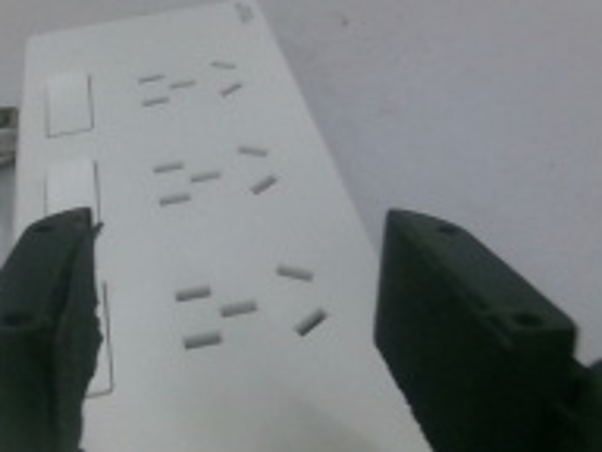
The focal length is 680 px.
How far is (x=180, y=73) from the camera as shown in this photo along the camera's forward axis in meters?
0.210

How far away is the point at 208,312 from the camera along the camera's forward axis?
147 millimetres

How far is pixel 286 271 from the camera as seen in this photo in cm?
15.6

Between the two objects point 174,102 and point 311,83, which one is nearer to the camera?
point 174,102

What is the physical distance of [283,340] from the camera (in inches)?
5.65

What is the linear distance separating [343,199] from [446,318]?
0.293ft

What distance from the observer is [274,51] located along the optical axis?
21.8 centimetres

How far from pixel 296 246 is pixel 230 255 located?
0.015m

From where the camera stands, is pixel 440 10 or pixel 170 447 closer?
pixel 170 447

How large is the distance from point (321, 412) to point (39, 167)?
0.338 feet

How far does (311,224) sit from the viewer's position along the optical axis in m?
0.166

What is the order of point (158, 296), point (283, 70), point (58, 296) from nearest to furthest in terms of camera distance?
1. point (58, 296)
2. point (158, 296)
3. point (283, 70)

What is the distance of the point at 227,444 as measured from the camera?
0.127m

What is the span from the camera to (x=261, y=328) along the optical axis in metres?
0.145

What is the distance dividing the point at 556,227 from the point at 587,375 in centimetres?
13.7

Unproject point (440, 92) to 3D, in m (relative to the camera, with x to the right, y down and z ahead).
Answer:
(0.046, -0.046, 0.246)

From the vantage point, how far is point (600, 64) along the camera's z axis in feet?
0.847

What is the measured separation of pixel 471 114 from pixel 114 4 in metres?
0.160

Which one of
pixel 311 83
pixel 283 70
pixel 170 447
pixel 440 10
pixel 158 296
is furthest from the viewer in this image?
pixel 440 10

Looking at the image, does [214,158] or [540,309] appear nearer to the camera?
[540,309]

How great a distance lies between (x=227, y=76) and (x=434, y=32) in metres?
0.101

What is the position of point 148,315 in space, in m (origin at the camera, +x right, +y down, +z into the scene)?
(-0.033, 0.020, 0.146)

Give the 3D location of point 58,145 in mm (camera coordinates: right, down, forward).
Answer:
(-69, -23, 186)
